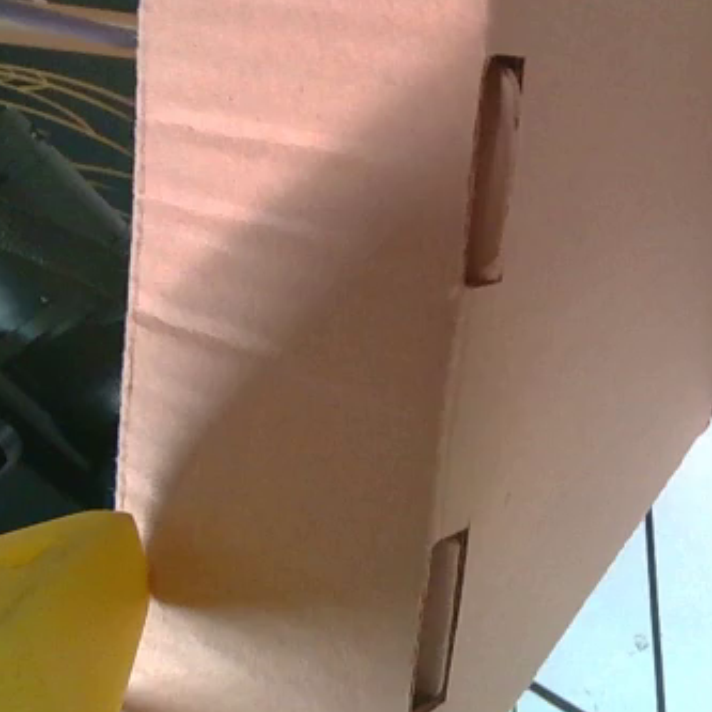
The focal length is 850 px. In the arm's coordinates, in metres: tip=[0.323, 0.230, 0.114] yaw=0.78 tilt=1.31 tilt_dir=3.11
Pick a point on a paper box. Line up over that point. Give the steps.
Paper box: at (458, 101)
Where the gripper would land: (480, 551)
Offset right in the picture ≈ 0.032 m, after correcting for the viewing angle (in raw pixels, the point is left of the landing spot)
Offset up in the picture ≈ 0.038 m
Picture right, in the arm's axes = (cos(yaw), sin(yaw)) = (cos(0.78), sin(0.78)) = (0.711, 0.703)
Picture up, in the arm's axes = (-sin(yaw), cos(yaw)) = (-0.703, 0.711)
Move = offset right × picture right + offset up × picture up = 0.032 × (0.711, 0.703) + 0.038 × (-0.703, 0.711) = (-0.004, 0.050) m
Goal = tip + move = (0.323, 0.230) + (-0.004, 0.050) = (0.319, 0.280) m
Distance to move = √((-0.004)² + 0.050²) = 0.050 m
Lined up already (within 0.02 m)? 0.050 ≥ 0.02, so no
